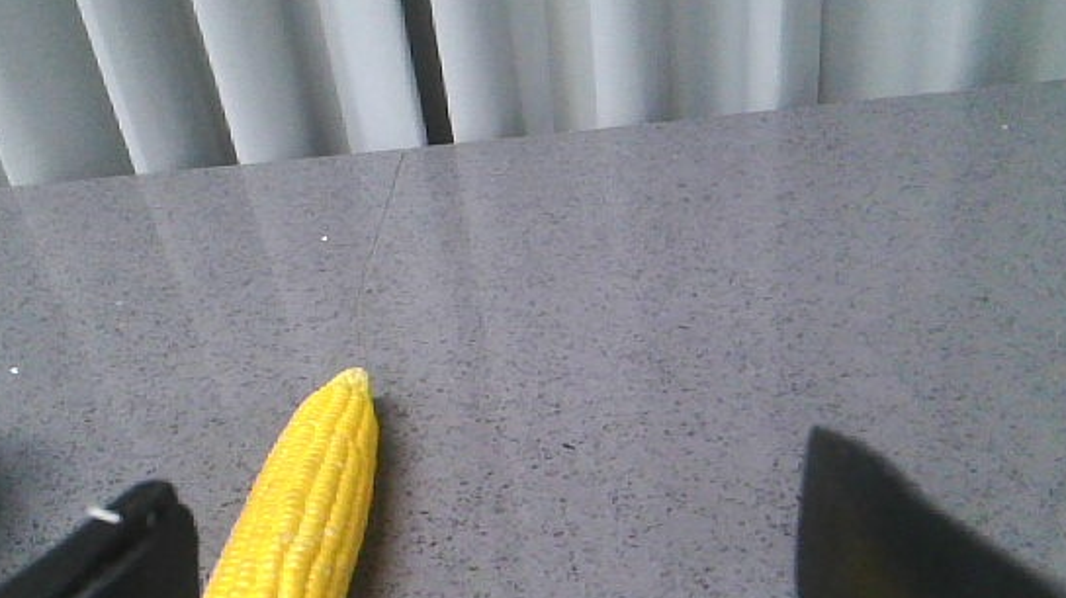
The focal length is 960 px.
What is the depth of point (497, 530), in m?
0.399
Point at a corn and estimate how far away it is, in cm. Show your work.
Position in the image: (276, 593)
Edges: (231, 534), (350, 568)
Size in the image = √((350 - 231)² + (568 - 534)²) = 124 px
True size ≈ 4.4 cm
Depth = focal length · true size / size in the image = 960 · 4.4 / 124 = 34.1 cm
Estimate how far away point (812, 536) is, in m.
0.114
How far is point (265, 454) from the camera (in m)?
0.461
